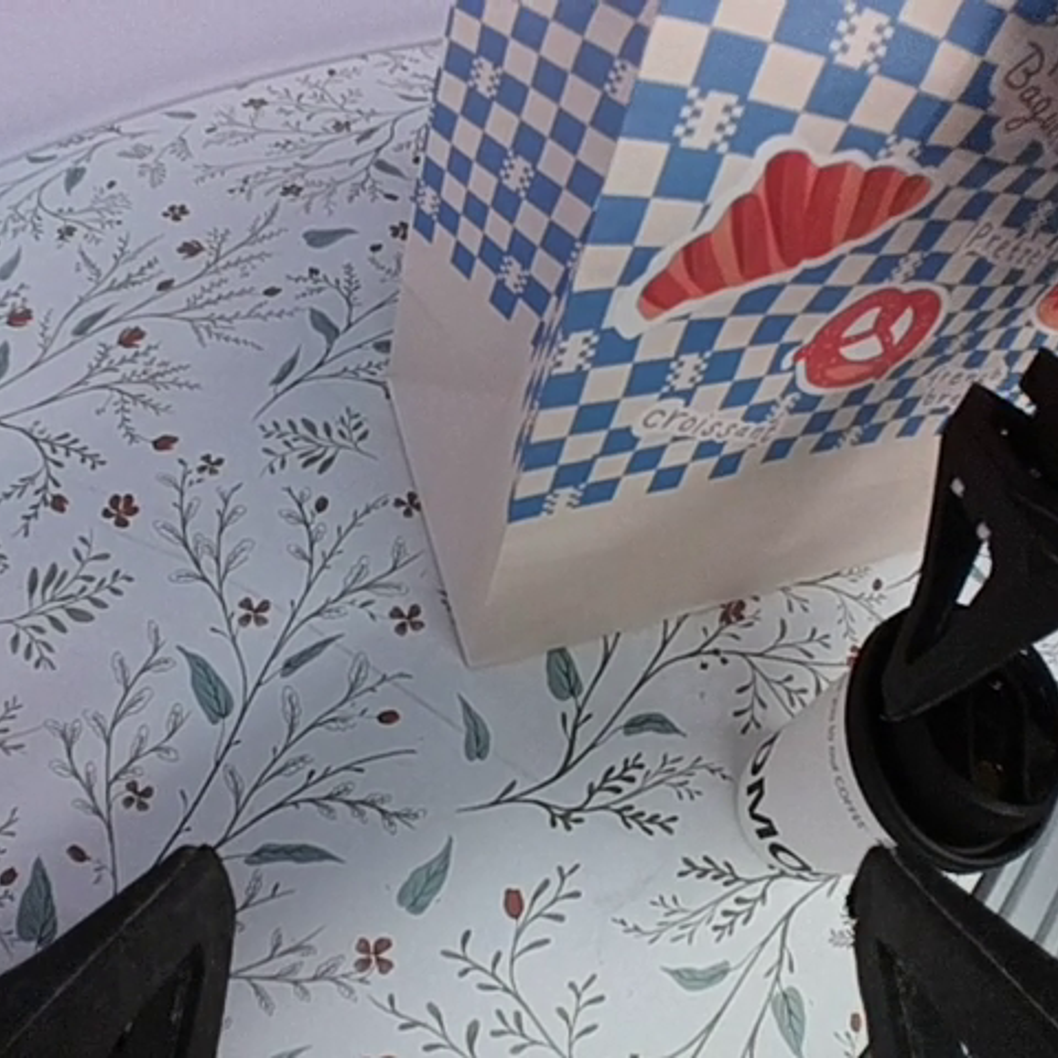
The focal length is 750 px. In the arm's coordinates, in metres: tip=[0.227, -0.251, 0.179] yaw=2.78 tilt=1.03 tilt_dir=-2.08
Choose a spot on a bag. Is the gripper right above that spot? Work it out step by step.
Bag: pixel (730, 241)
Going straight down, the gripper lands at: (422, 922)
Gap right in the image ≈ 0.034 m
Gap up in the image ≈ 0.121 m
Image right, in the arm's axes = (cos(yaw), sin(yaw)) = (cos(2.78), sin(2.78)) = (-0.935, 0.354)
Image up, in the arm's axes = (-sin(yaw), cos(yaw)) = (-0.354, -0.935)
Move = gap right × image right + gap up × image up = 0.034 × (-0.935, 0.354) + 0.121 × (-0.354, -0.935) = (-0.075, -0.101) m
Goal = tip + move = (0.227, -0.251) + (-0.075, -0.101) = (0.152, -0.352) m
Distance to move = √((-0.075)² + (-0.101)²) = 0.126 m
Lined up (within 0.02 m)? 0.126 ≥ 0.02, so no
